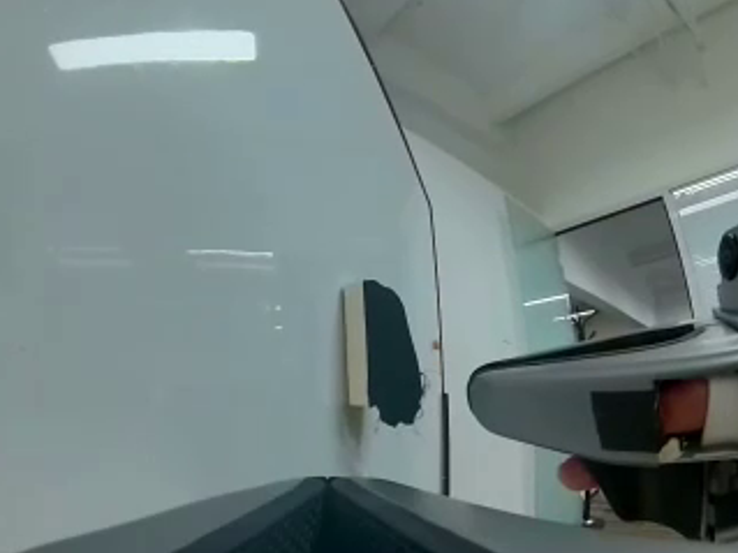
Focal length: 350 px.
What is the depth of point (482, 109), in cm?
250.3
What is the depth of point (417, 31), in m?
1.892
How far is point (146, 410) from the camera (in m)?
0.123
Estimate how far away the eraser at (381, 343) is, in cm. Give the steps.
Real span ≈ 12.5 cm
Edges: (379, 282), (384, 421)
Span in the image = √((384 - 379)² + (421 - 282)²) = 139 px
Distance = focal length · real span / span in the image = 350 · 12.5 / 139 = 31.5 cm
